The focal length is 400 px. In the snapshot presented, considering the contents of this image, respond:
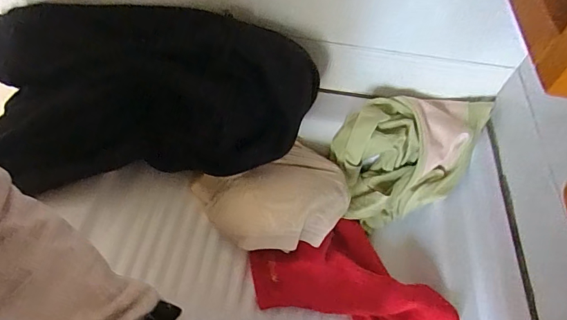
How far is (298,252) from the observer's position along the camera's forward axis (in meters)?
0.442

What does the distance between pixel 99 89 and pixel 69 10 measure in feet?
0.376

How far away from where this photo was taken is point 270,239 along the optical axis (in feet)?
1.373

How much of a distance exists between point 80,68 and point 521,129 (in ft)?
1.616

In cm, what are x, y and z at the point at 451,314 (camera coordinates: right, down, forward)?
(15.1, 14.3, 39.7)

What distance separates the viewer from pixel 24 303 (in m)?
0.262

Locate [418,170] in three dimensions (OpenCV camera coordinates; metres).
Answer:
(0.154, 0.013, 0.499)

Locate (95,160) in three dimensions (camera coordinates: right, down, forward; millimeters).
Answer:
(-216, 0, 434)

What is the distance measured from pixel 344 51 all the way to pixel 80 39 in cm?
30.7

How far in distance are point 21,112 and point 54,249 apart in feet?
0.843

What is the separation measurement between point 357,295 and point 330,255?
0.157 ft

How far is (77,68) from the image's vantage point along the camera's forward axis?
1.428 ft

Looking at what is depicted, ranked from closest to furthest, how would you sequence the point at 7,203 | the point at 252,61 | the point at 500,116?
1. the point at 7,203
2. the point at 252,61
3. the point at 500,116

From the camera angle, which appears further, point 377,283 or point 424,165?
point 424,165

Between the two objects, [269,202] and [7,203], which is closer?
[7,203]

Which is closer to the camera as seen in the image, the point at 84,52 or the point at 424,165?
the point at 84,52

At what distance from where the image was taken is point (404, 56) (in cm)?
49.0

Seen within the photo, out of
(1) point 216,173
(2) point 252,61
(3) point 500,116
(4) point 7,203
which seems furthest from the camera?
(3) point 500,116

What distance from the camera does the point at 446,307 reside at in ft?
1.319

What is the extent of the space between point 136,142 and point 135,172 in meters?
0.034

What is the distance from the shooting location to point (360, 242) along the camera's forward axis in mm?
497

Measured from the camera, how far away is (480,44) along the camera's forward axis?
0.474m

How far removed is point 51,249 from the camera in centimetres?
27.8
